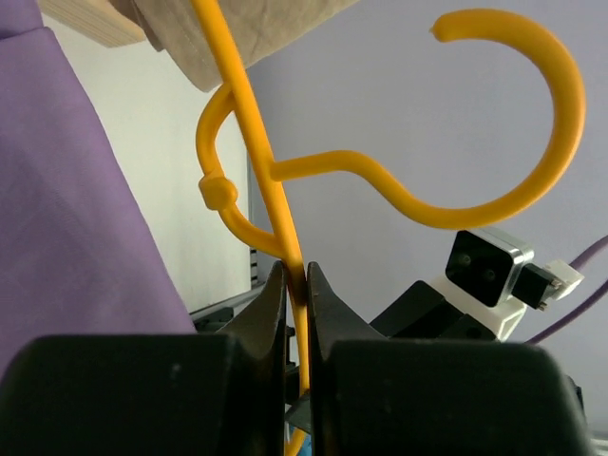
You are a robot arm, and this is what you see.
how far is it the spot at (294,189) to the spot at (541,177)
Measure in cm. 75.8 cm
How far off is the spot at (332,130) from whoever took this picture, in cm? 82.3 cm
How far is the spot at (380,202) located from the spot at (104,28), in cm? 57.7 cm
